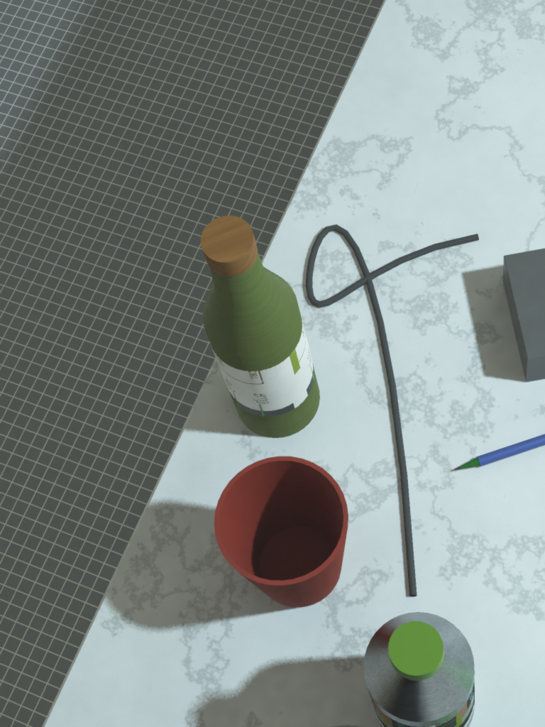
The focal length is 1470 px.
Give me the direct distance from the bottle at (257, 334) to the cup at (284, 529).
I'd say 16.8 cm.
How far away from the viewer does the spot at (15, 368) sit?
About 188.3 cm.
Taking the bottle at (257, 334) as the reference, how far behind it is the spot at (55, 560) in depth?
The spot at (55, 560) is 88.8 cm farther back.
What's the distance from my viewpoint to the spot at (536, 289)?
Around 99.7 cm.
